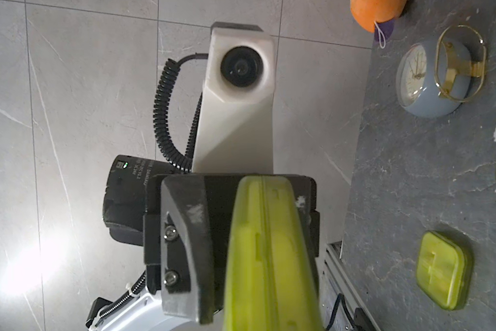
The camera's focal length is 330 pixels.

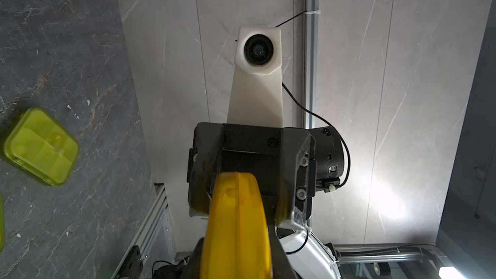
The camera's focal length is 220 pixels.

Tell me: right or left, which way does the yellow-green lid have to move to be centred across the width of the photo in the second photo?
Right

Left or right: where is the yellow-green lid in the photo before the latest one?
Right

